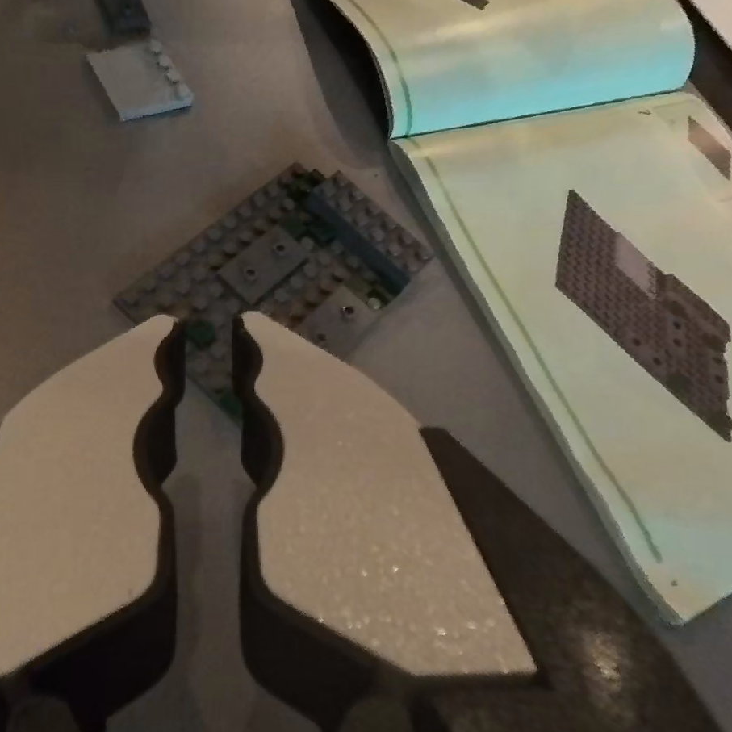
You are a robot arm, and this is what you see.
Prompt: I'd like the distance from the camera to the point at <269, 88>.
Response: Approximately 10.5 inches.

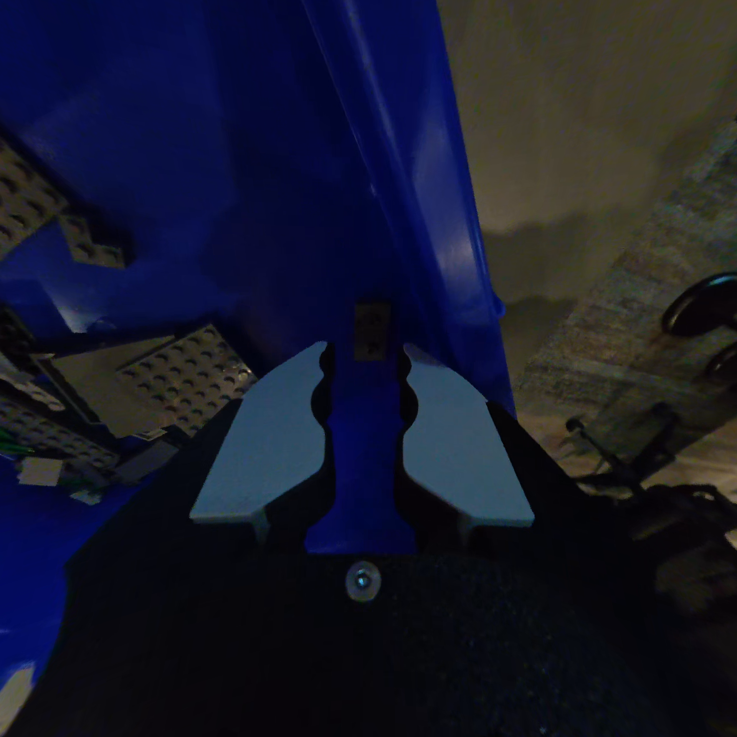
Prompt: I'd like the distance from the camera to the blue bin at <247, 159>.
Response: Approximately 4.1 inches.

